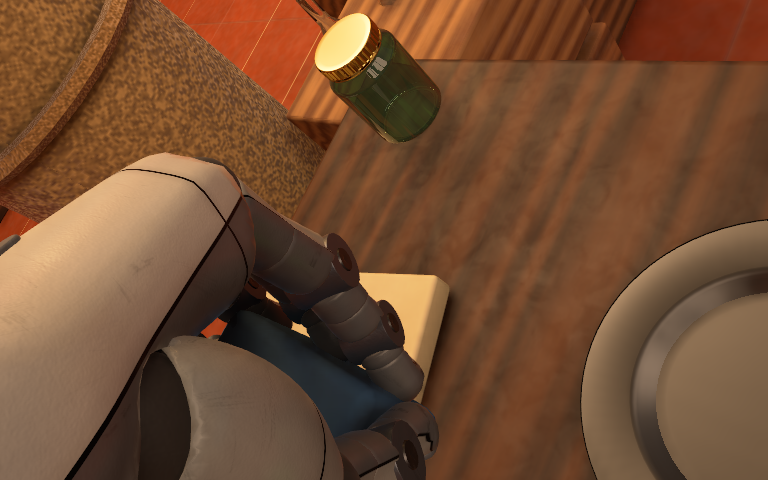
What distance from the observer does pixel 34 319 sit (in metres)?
0.08

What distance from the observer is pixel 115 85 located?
1011 mm

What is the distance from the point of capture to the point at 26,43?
0.92m

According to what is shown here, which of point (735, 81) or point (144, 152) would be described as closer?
point (735, 81)

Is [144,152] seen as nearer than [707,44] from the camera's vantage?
Yes

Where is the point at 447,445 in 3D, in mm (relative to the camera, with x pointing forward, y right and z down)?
(574, 53, 172)

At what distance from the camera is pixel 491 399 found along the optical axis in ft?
1.87

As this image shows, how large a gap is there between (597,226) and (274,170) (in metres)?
0.78

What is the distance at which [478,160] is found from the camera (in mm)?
694

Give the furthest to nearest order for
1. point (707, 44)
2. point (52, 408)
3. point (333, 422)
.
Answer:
1. point (707, 44)
2. point (333, 422)
3. point (52, 408)

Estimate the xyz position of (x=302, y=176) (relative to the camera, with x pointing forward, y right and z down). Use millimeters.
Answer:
(1306, -155, -121)

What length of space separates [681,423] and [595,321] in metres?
0.10

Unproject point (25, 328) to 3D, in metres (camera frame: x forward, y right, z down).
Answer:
(0.081, -0.042, 0.010)

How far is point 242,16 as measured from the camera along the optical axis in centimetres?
290.0

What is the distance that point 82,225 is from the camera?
0.11 meters

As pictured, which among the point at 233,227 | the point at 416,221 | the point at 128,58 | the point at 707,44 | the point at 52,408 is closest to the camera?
the point at 52,408

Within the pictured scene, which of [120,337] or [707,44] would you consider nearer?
[120,337]

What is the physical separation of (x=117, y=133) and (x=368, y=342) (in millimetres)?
954

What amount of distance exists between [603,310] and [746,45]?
46.91 inches

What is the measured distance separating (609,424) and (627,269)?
0.13 meters

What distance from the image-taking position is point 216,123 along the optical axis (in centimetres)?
114.9

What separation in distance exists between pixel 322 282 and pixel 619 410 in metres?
0.38

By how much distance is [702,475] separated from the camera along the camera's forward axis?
1.479ft
